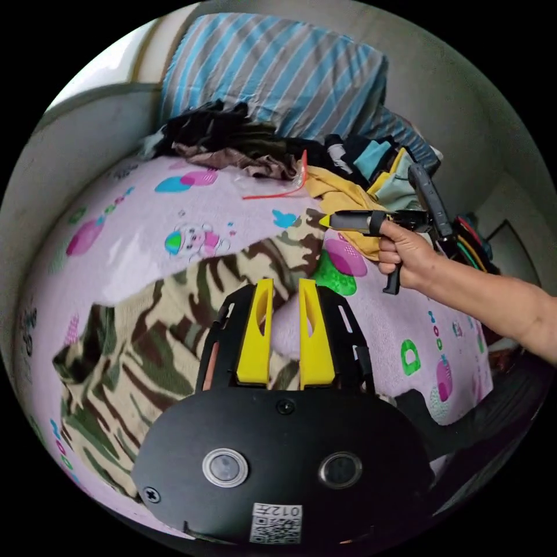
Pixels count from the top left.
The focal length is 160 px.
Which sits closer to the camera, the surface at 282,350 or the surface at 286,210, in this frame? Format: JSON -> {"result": "surface at 282,350"}
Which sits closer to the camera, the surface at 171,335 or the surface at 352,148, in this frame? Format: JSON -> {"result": "surface at 171,335"}
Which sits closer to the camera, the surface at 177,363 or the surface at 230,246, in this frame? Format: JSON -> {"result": "surface at 177,363"}
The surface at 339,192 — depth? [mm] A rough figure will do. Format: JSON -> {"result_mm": 689}
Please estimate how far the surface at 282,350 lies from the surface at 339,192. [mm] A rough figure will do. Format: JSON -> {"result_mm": 737}
